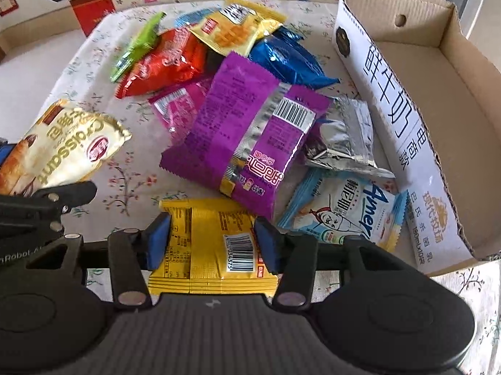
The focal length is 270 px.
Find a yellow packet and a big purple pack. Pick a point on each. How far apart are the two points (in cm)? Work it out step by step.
Yellow packet: at (231, 29), depth ≈ 23.1 cm
Big purple pack: at (253, 122), depth ≈ 18.2 cm
Offset in the image plane ≈ 9.7 cm
Depth offset = 23.1 − 18.2 = 4.9 cm
Distance = √(offset in the image plane² + depth offset²) = √(9.7² + 4.9²) = 10.9 cm
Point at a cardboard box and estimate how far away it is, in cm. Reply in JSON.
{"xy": [438, 100], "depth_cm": 22.0}
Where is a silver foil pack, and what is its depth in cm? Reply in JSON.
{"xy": [340, 141], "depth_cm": 17.4}
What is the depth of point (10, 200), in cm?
11.0
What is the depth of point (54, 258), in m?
0.07
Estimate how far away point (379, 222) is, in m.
0.16
